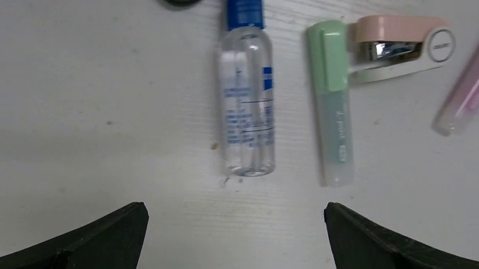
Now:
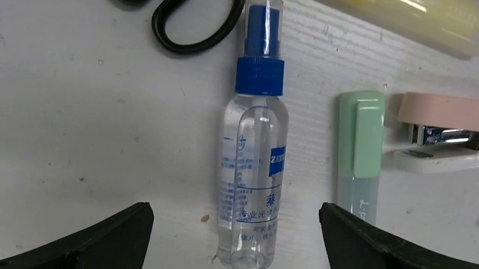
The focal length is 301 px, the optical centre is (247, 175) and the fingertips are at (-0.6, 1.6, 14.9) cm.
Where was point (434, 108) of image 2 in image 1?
[383, 26]
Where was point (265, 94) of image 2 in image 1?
[251, 25]
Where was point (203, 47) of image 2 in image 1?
out of view
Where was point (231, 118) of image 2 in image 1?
[227, 52]
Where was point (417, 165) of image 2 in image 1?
[375, 73]
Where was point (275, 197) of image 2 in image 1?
[270, 109]
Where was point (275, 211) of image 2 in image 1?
[272, 122]
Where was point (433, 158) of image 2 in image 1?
[387, 66]
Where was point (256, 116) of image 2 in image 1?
[246, 45]
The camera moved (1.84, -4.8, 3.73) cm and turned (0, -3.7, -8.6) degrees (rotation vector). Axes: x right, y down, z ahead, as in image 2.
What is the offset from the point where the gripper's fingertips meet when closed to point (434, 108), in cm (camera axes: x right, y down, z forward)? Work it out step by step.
Same point in image 1: (383, 26)
Lens distortion: small
Corrected for the turn = (383, 26) rotated by (0, 3.7, 8.6) degrees = (429, 45)
Parallax in y = 45 − 108 = -63 px
Pixels from centre = 45 − 175 = -130 px
Depth = (focal length × move down − pixels from centre × move ahead) ÷ parallax = (301 × (-4.8) − (-130) × 3.73) ÷ (-63) = (-1444.8 − (-484.9)) ÷ (-63) = -959.9 ÷ (-63) = 15.2 cm
Right of the camera ≈ 9.6 cm
Down from the camera ≈ -3.5 cm
From the fingertips = (right, down, depth) − fingertips = (9.6, -3.5, 15.2) − (-0.6, 1.6, 14.9) = (10.2, -5.1, 0.3) cm
Between the fingers? no
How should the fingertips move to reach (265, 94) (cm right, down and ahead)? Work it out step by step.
Same point in image 1: (251, 25)
Lens distortion: small
Corrected for the turn = (251, 25) rotated by (0, 3.7, 8.6) degrees = (293, 28)
Parallax in y = 28 − 94 = -66 px
Pixels from centre = 28 − 175 = -147 px
Depth = (focal length × move down − pixels from centre × move ahead) ÷ parallax = (301 × (-4.8) − (-147) × 3.73) ÷ (-66) = (-1444.8 − (-548.31)) ÷ (-66) = -896.49 ÷ (-66) = 13.6 cm
Right of the camera = (x − centre x) × depth ÷ focal length = (265 − 247) × 13.6 ÷ 301 = 0.8 cm
Down from the camera = (y − centre y) × depth ÷ focal length = (94 − 175) × 13.6 ÷ 301 = -3.7 cm
From the fingertips = (right, down, depth) − fingertips = (0.8, -3.7, 13.6) − (-0.6, 1.6, 14.9) = (1.4, -5.3, -1.3) cm
Between the fingers? no
